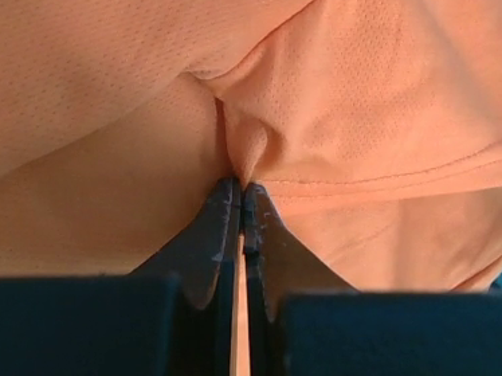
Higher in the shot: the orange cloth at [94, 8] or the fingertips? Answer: the orange cloth at [94, 8]
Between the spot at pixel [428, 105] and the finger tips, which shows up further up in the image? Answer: the spot at pixel [428, 105]
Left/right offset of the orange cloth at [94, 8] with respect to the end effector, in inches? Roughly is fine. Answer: left: 1 inch
